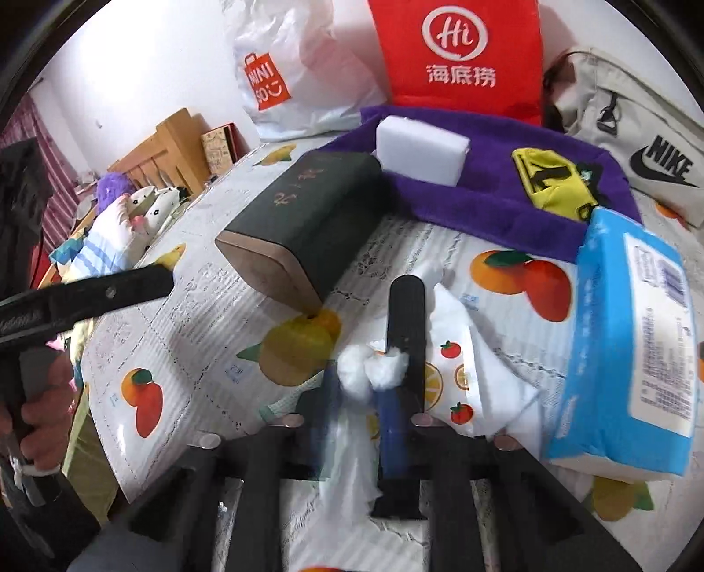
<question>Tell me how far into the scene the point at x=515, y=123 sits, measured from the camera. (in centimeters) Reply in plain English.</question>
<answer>Seen from the camera, the point at x=515, y=123 lies at a depth of 25.4 cm.</answer>
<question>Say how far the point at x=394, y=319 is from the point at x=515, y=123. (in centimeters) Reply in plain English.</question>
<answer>Measured in 3D, the distance from the point at x=394, y=319 to the point at x=515, y=123 is 32.6 cm.</answer>
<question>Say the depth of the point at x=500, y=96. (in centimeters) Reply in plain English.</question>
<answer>The distance from the camera to the point at x=500, y=96 comes out to 24.7 cm.</answer>
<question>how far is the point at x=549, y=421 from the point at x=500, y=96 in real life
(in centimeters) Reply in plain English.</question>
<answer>The estimated distance from the point at x=549, y=421 to the point at x=500, y=96 is 37.2 cm.</answer>
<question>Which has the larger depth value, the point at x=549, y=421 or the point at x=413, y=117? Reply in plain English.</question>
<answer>Out of the point at x=549, y=421 and the point at x=413, y=117, the one further from the camera is the point at x=413, y=117.</answer>
